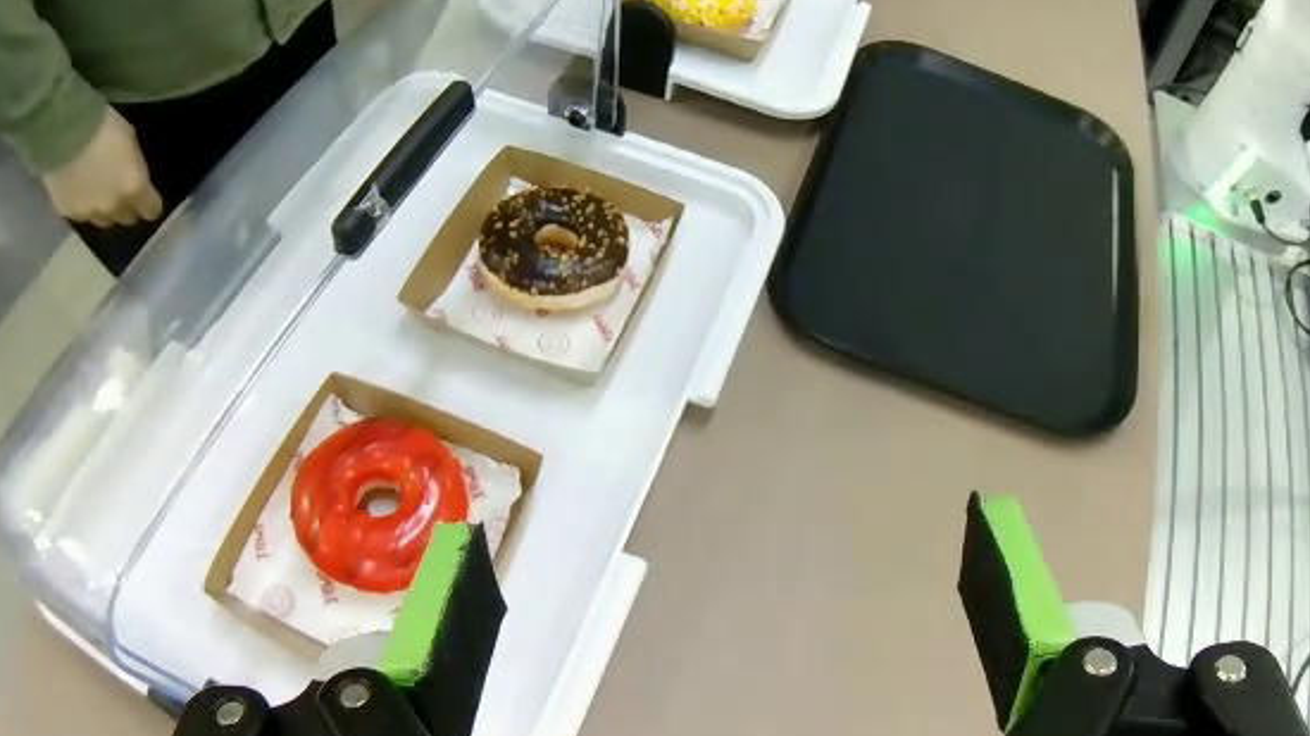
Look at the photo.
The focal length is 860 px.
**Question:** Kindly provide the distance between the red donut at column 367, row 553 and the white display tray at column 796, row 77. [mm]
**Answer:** About 492 millimetres, straight-line.

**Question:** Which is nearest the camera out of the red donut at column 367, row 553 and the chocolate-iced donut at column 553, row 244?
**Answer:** The red donut is in front.

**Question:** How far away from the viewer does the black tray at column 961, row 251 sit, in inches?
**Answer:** Approximately 23.6 inches.

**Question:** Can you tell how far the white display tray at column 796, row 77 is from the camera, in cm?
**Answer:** I'd say 68.9 centimetres.

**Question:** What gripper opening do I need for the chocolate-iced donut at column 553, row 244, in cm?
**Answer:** That'd be about 9.0 centimetres.

